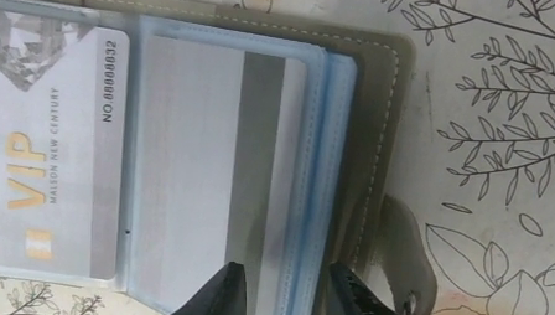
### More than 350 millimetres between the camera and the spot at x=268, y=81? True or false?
false

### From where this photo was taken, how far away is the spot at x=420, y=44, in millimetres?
about 140 millimetres

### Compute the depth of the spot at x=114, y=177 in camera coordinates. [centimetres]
about 17.1 centimetres

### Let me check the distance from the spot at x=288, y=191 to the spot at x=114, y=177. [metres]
about 0.059 metres

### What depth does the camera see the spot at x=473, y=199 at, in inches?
about 5.5 inches

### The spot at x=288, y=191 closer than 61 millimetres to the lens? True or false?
false

